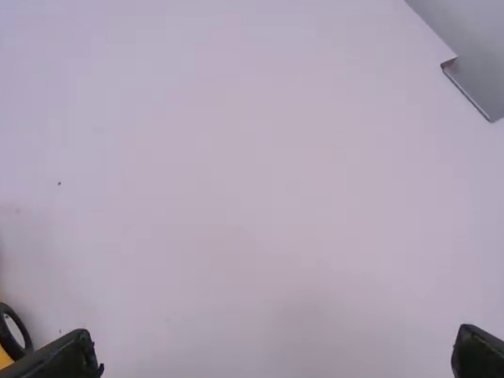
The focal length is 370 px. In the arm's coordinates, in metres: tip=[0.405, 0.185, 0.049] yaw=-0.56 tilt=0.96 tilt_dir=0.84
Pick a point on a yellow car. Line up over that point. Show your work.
Yellow car: at (1, 340)
Spot straight below the gripper: (231, 373)
Gap right in the picture ≈ -0.087 m
Gap up in the picture ≈ 0.007 m
Picture right, in the arm's axes = (cos(yaw), sin(yaw)) = (cos(-0.56), sin(-0.56)) = (0.847, -0.531)
Picture up, in the arm's axes = (-sin(yaw), cos(yaw)) = (0.531, 0.847)
Move = gap right · picture right + gap up · picture up = -0.087 · (0.847, -0.531) + 0.007 · (0.531, 0.847) = (-0.070, 0.052) m
New position = tip + move = (0.405, 0.185) + (-0.070, 0.052) = (0.335, 0.237) m
Length of the move = √((-0.070)² + 0.052²) = 0.087 m
Lined up before the move (within 0.02 m)? 0.087 ≥ 0.02, so no
